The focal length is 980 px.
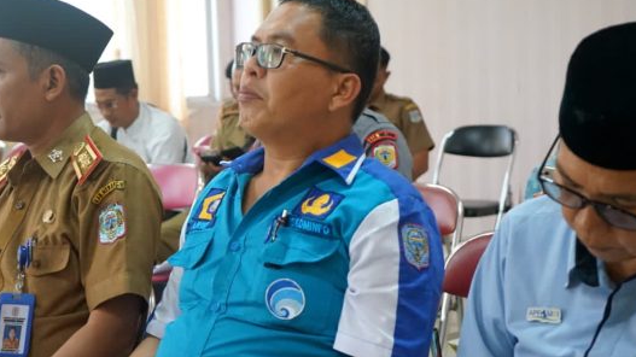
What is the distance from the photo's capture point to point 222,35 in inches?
302

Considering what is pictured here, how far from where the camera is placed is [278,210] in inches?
65.6

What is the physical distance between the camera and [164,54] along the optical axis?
7.02m

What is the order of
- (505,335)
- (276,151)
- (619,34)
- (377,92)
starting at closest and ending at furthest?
1. (619,34)
2. (505,335)
3. (276,151)
4. (377,92)

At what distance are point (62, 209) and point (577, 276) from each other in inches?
44.0

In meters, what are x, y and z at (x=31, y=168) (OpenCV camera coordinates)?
(-0.62, -0.02, 2.12)

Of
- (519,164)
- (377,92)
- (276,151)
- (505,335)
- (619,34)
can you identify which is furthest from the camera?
(519,164)

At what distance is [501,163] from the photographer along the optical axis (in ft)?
21.6

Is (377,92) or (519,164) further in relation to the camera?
(519,164)

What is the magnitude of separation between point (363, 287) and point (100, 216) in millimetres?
687

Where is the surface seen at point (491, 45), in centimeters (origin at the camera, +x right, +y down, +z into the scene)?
(116, -89, 656)

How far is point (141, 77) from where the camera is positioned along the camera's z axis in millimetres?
6880

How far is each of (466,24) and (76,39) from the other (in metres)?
4.82

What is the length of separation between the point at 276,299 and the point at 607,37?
681 mm

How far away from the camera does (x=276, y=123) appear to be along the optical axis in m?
1.69

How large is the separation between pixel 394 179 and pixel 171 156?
12.8 ft

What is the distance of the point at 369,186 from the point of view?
1.63m

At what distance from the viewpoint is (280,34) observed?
5.64 feet

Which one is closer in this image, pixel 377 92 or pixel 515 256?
pixel 515 256

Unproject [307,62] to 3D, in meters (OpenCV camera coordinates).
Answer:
(-0.02, -0.20, 1.70)

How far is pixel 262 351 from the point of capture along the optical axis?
5.17 feet

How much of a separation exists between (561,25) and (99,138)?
4710 millimetres

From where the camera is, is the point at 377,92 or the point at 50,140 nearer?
the point at 50,140
